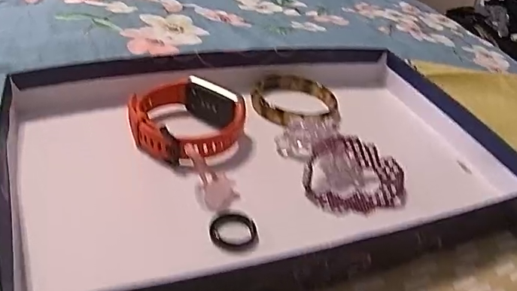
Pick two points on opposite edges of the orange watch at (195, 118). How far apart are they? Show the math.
True span ≈ 6.8 cm
Endpoints: (133, 137), (244, 103)
Span in pixels = √((244 − 133)² + (137 − 103)²) = 116 px
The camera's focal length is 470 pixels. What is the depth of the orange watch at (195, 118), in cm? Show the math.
Depth = focal length × true span / span in pixels = 470 × 6.8 / 116 = 27.6 cm
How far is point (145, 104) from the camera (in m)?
0.281
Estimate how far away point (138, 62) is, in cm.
29.7
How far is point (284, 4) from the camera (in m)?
0.848
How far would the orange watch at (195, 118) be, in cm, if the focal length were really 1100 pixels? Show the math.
Depth = focal length × true span / span in pixels = 1100 × 6.8 / 116 = 64.5 cm
